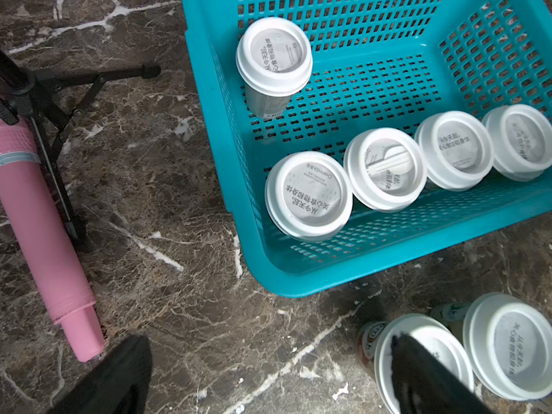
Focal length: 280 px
<question>From the wrist camera, does the pink slim bottle show up left or right of the gripper?</question>
<answer>left</answer>
<question>Exercise: find the lateral displacement from the fingertips to the yogurt cup at <273, 53>. (Unit: mm) Roughly is fine. Number only. Use signs: + is left.</question>
<answer>-3</answer>
<question>For the gripper to line up with the pink slim bottle, what vertical move in the gripper's own frame is needed? (Unit: mm) Roughly is fine. Number only. Use signs: + is down.</question>
<answer>-14</answer>
<question>Shift the hand to face the turquoise basket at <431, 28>: how much over and up or down? (Unit: mm) Roughly is fine. Number only. Use signs: + is left and down.</question>
<answer>(-210, -98)</answer>
<question>tcp to the turquoise basket along the approach axis, how far
(Unit: mm) Roughly is fine. Number only.</question>
<answer>350</answer>
<question>Depth to the pink slim bottle, please. (Unit: mm) Roughly is fine. Number only.</question>
<answer>236</answer>
